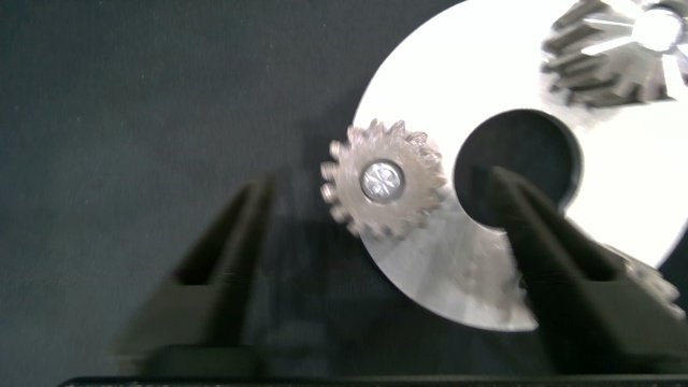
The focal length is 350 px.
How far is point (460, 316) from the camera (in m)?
0.152
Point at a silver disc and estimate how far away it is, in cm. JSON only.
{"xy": [645, 194], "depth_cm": 13.6}
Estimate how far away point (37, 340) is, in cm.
18.6
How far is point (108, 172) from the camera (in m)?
0.166
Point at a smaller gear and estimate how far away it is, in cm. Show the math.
Pixel: (384, 180)
Edge pixels: (384, 125), (384, 235)
Size in the image = 235 − 125 = 110 px
Physical size ≈ 3.8 cm
Distance = focal length × physical size / size in the image = 350 × 3.8 / 110 = 12.1 cm
